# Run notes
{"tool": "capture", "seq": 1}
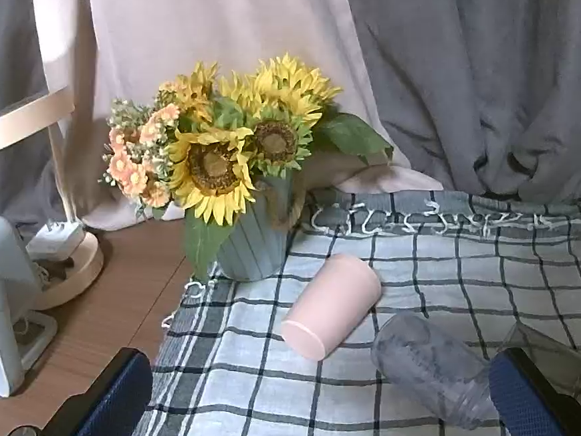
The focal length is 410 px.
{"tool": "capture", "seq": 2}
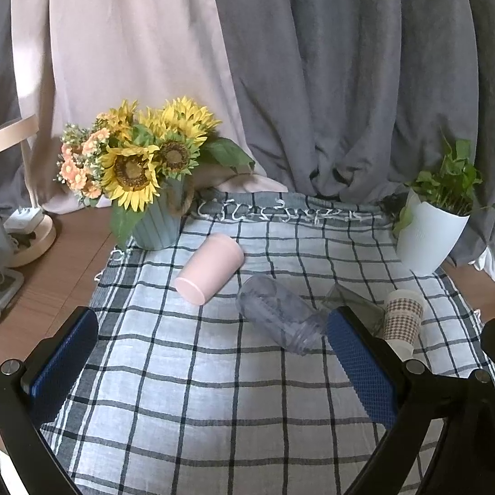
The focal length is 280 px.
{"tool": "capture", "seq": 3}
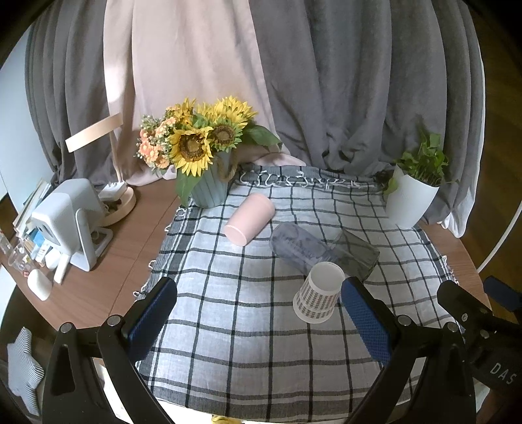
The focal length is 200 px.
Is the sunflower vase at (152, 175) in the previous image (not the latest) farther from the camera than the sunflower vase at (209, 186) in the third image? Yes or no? No
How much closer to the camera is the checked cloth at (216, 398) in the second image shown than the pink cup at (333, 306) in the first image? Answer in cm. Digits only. 11.5
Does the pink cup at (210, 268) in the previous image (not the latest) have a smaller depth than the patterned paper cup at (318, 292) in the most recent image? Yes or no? No
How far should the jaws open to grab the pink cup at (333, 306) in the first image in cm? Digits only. 6.9
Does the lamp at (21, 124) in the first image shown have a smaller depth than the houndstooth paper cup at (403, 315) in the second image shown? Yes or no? No
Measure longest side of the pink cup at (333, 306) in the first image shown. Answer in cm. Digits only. 12.2
